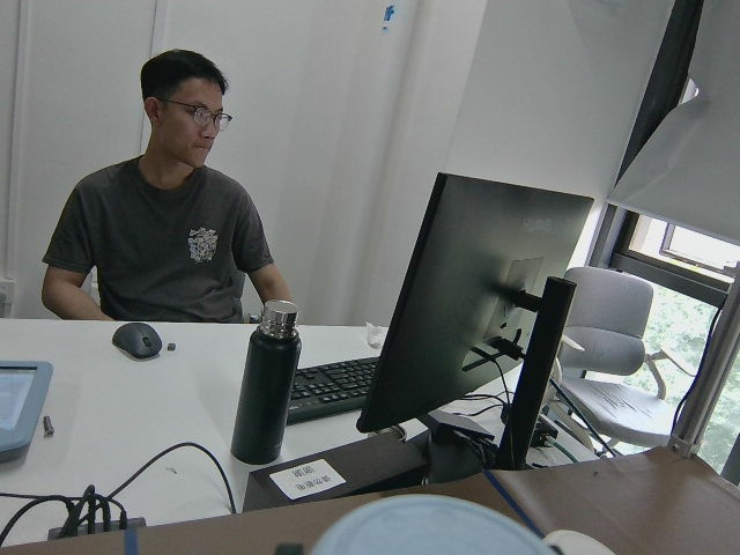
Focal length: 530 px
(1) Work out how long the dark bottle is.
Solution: around 0.230 m
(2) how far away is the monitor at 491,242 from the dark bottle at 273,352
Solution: around 0.313 m
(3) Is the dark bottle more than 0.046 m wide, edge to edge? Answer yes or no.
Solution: yes
